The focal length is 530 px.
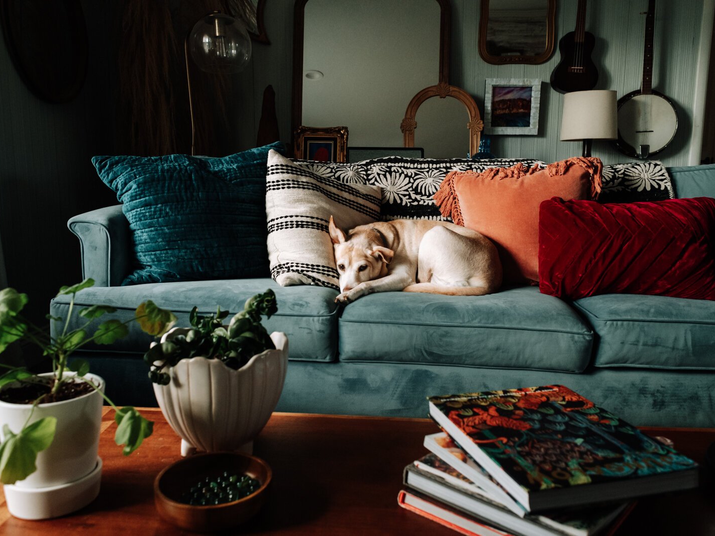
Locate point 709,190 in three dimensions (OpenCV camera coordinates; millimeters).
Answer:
(1427, -316, 2132)

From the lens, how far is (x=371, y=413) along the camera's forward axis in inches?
62.9

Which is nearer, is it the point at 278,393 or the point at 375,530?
the point at 375,530

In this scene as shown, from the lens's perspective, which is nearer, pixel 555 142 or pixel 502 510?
pixel 502 510

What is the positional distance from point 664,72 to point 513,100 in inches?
44.0

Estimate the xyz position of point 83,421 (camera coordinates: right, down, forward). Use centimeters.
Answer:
(-35, 20, 67)

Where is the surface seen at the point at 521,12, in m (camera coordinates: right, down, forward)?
(1.18, -1.83, 3.77)

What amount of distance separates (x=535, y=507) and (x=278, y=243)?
4.79 ft

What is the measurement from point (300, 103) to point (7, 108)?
6.12 feet

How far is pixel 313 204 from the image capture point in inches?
77.2

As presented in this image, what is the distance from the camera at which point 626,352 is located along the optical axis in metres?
1.55

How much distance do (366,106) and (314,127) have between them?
404 millimetres

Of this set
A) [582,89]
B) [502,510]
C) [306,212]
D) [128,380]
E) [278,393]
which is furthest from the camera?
[582,89]

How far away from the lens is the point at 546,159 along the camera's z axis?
3968 millimetres

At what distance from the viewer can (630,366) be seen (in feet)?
5.17

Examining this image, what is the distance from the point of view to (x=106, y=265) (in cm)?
181

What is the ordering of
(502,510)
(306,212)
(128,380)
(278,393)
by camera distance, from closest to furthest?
(502,510) → (278,393) → (128,380) → (306,212)

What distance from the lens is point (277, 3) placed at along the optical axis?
12.5 ft

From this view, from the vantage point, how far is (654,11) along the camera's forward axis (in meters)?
3.75

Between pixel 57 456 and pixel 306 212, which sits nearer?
pixel 57 456

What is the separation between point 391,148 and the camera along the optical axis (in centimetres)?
375

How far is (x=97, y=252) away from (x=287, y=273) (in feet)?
2.15

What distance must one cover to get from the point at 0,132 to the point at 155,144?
822 millimetres
